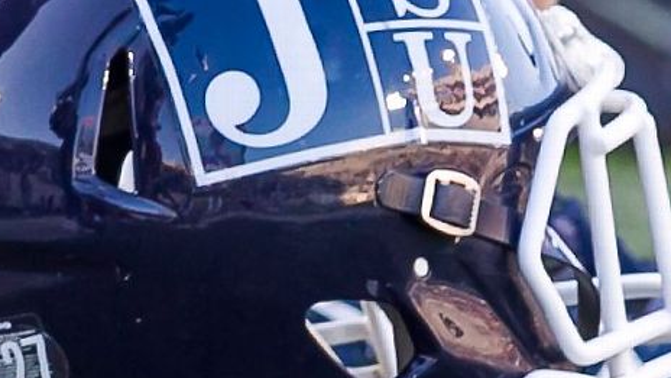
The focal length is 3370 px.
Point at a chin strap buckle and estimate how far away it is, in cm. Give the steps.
Location: (446, 203)
Endpoints: (379, 181), (511, 226)
Apparent span = sqrt((511 - 379)^2 + (226 - 181)^2) = 139 px
Physical span ≈ 4.7 cm
Depth = focal length * physical span / apparent span = 3370 * 4.7 / 139 = 113.9 cm
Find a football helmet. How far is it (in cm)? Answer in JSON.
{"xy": [262, 215], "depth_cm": 112.4}
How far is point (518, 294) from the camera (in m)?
1.153
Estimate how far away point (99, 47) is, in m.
1.117
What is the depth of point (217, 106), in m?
1.116
